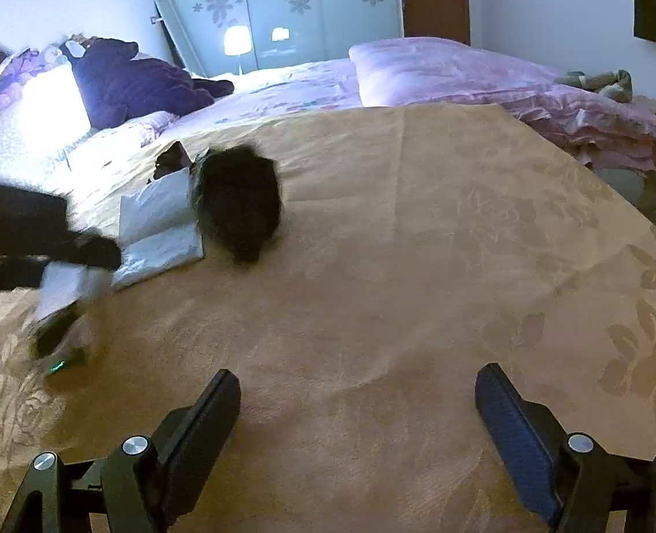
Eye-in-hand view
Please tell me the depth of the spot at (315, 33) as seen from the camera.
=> Approximately 294.5 centimeters.
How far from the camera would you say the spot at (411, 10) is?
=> Approximately 280.8 centimeters.
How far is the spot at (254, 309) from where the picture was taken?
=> Approximately 15.6 centimeters.
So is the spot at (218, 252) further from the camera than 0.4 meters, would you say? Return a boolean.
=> False
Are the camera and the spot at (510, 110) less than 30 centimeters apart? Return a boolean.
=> False
